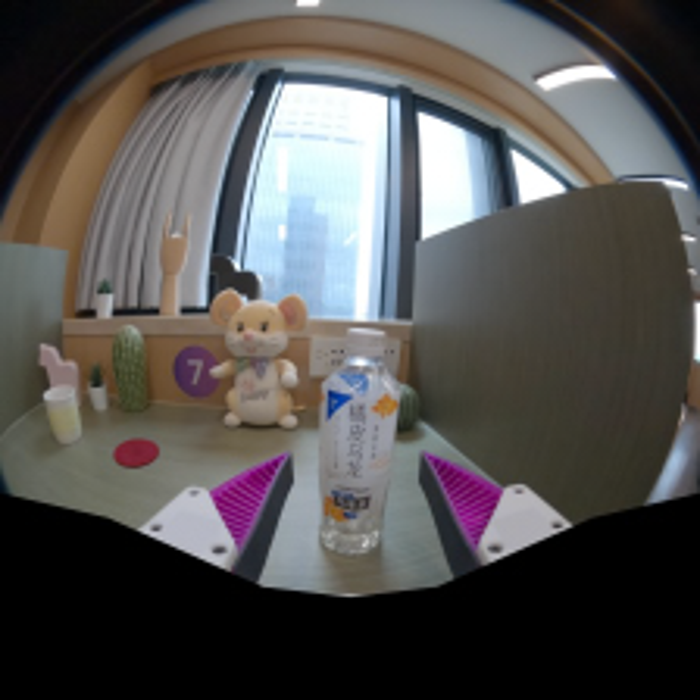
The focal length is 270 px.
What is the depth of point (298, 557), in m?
0.201
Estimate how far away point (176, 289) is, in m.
0.587
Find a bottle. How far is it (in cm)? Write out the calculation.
Location: (357, 417)
Edge pixels: (320, 437), (391, 445)
Span in the image = √((391 − 320)² + (445 − 437)²) = 71 px
Real span ≈ 5.6 cm
Depth = focal length × real span ÷ span in the image = 270 × 5.6 ÷ 71 = 21.3 cm
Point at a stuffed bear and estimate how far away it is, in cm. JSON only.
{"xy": [257, 332], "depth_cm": 46.0}
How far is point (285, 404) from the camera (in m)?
0.500
